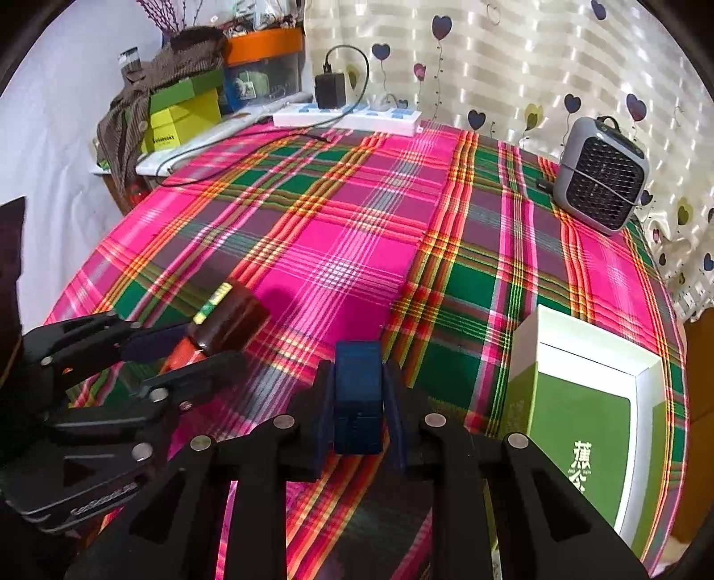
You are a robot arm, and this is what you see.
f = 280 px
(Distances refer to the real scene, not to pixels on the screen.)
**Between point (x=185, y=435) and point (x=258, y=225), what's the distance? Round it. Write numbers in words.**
seven inches

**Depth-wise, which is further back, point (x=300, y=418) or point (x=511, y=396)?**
point (x=511, y=396)

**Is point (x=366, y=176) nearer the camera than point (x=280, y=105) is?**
yes

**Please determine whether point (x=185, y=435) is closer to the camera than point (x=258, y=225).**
yes

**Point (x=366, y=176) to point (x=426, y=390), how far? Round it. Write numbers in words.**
nine inches

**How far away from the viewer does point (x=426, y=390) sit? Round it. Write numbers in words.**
six inches

